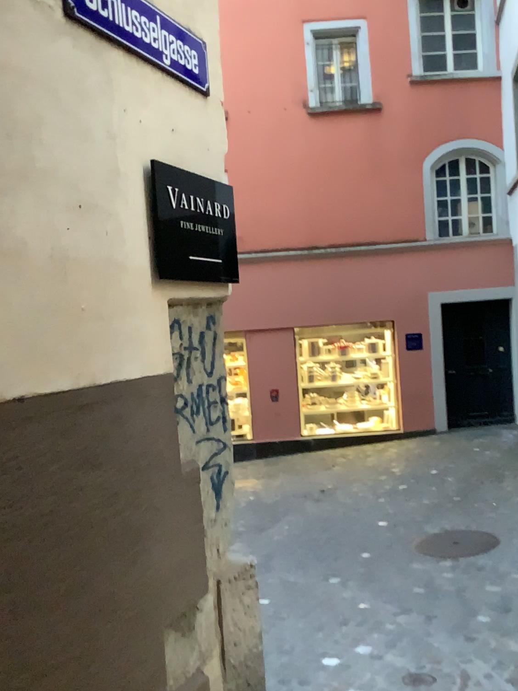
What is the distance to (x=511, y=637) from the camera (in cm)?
414

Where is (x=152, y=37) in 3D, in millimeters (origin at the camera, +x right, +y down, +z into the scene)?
(-365, -1057, 2557)

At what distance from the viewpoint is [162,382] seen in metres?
2.54

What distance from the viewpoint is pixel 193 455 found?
274cm

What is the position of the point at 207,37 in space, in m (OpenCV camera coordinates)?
(-0.21, -1.24, 3.00)

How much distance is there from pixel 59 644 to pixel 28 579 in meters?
0.23

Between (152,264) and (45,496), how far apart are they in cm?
90

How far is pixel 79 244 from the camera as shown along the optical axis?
2155mm

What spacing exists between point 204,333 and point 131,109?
0.87m

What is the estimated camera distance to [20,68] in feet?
6.41

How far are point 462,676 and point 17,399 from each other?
2.93 m

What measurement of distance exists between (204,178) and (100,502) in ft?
4.31

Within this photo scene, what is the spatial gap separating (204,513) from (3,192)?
1.38 m

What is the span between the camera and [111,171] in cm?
233

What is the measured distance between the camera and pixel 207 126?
9.60 feet

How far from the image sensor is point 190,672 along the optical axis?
2625 millimetres

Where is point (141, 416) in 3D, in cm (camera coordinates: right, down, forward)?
(-38, 23, 242)

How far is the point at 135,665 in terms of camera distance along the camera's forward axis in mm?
2273
